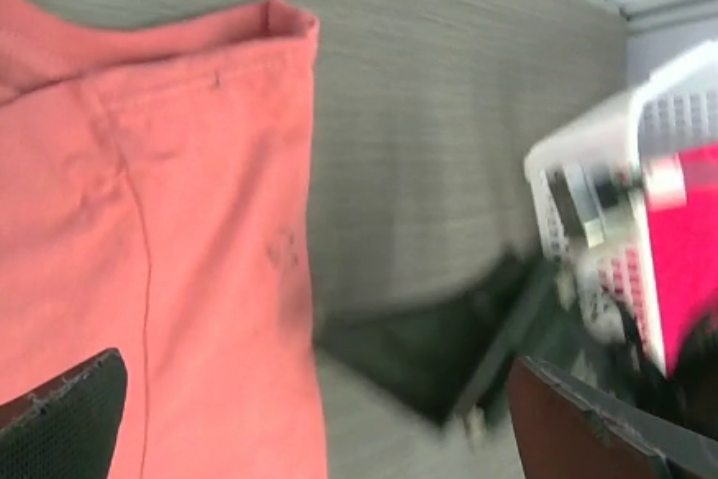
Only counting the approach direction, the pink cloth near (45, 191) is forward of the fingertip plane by 4.7 inches.
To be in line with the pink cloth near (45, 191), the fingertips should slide 4.6 inches left.
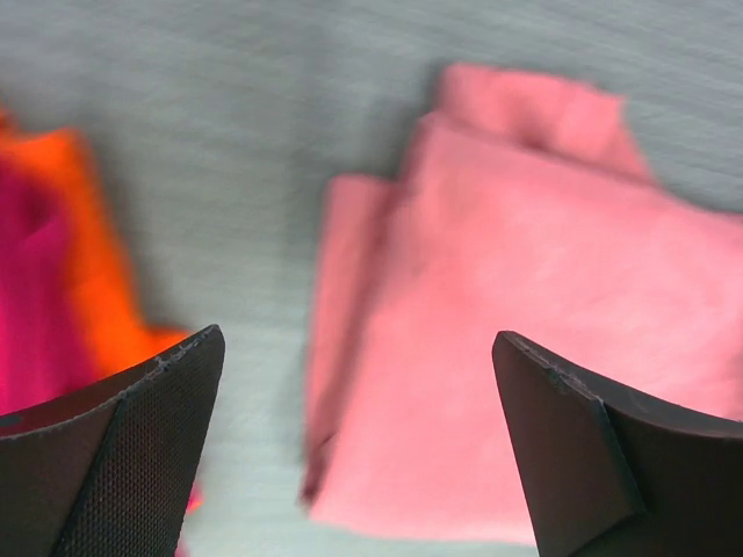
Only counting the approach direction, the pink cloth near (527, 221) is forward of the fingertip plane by 3.0 inches.
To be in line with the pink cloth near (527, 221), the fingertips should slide 3.0 inches right.
